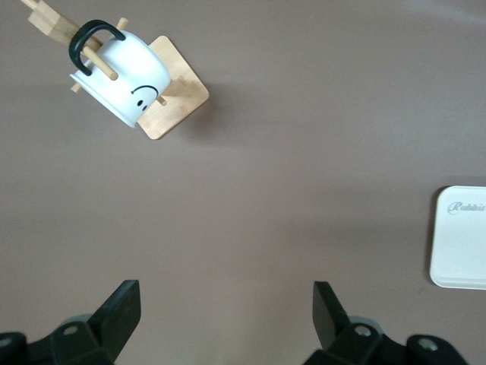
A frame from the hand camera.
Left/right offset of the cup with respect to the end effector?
I'd say 13.2cm left.
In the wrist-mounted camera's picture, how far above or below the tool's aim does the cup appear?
Estimate: 17.9cm up.
